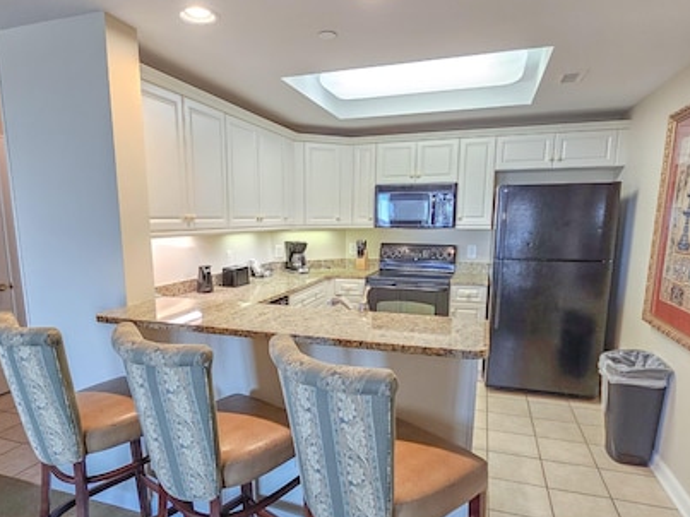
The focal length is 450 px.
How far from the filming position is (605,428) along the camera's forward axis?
285cm

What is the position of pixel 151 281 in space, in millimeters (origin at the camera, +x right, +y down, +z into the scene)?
(-991, 124, 2231)

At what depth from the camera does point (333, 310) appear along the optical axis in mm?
1984

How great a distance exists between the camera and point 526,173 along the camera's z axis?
4.20 m

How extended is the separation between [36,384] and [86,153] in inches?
42.6

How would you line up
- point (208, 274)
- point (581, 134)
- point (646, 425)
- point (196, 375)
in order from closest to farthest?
point (196, 375)
point (646, 425)
point (208, 274)
point (581, 134)

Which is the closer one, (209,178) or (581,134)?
(209,178)

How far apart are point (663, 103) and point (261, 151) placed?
273cm

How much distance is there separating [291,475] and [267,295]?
1.37 m

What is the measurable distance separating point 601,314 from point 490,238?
4.15 ft

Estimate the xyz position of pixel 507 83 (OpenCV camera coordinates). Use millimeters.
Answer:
(1227, -1324, 3595)

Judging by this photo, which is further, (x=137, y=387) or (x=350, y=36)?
(x=350, y=36)

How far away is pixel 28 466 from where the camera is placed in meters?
2.44

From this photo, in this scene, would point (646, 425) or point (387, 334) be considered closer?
point (387, 334)

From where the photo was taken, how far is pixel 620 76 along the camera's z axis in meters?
2.88

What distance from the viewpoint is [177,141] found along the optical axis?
8.42 ft

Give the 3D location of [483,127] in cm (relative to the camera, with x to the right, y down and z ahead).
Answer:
(123, -116, 418)

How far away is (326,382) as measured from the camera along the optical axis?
103 cm

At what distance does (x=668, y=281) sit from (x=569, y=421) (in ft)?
3.87

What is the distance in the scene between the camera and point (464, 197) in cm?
409

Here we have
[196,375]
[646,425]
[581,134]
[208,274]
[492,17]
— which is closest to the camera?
[196,375]

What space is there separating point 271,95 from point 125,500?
8.71ft

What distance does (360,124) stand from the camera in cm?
415
